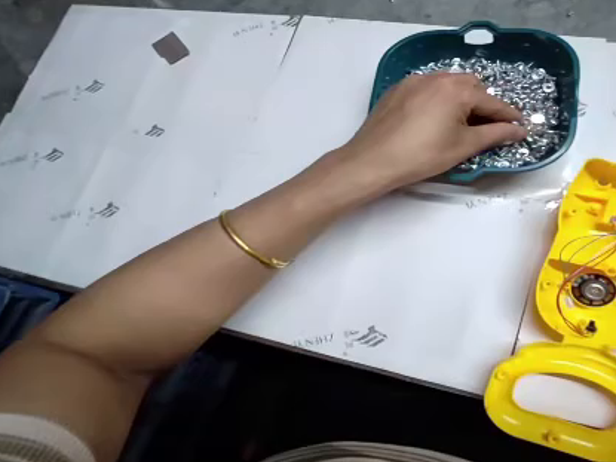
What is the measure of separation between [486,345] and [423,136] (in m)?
0.181

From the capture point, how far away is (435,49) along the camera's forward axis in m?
0.319

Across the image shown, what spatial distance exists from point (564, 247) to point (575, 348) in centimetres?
7.7

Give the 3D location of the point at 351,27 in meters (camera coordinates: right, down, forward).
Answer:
(0.035, -0.224, 0.378)

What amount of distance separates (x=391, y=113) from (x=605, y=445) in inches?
10.80

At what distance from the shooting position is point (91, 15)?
49.0 centimetres

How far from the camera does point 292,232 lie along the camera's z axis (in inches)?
10.64

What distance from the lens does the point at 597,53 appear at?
294mm

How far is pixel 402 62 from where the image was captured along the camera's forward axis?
12.27 inches

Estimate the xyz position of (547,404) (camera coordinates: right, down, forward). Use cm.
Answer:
(14.0, 13.5, 27.5)

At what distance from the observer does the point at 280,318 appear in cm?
36.6

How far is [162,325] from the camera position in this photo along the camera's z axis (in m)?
0.277

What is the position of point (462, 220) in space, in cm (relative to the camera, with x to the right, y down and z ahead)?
(10.7, -0.9, 31.8)

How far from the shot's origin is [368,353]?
1.095ft

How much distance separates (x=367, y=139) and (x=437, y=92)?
0.051 meters

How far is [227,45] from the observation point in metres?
0.425
